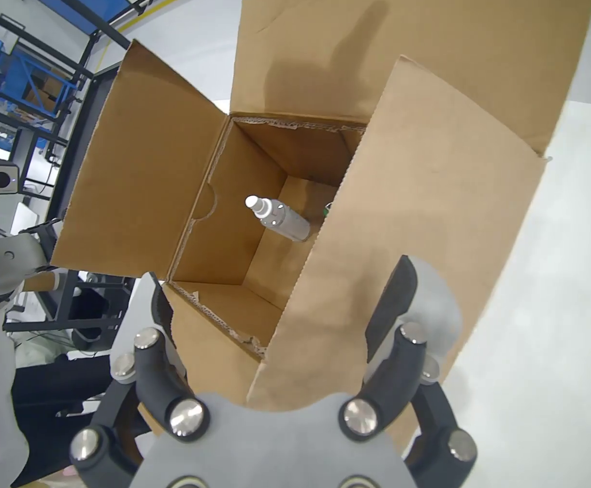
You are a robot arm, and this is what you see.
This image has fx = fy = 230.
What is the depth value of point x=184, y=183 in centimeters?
Point x=184, y=183 sits about 29.8 centimetres away.
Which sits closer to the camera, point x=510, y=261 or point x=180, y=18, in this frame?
Point x=510, y=261 is closer.
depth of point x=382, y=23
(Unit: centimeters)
Roughly 18.2 centimetres.
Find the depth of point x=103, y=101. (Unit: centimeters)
65.3 centimetres from the camera.
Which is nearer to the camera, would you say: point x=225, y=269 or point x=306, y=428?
Closer: point x=306, y=428
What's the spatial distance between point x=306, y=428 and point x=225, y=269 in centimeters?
Estimated: 35.4 centimetres.
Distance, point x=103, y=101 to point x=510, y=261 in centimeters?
Best guess: 102.8 centimetres.
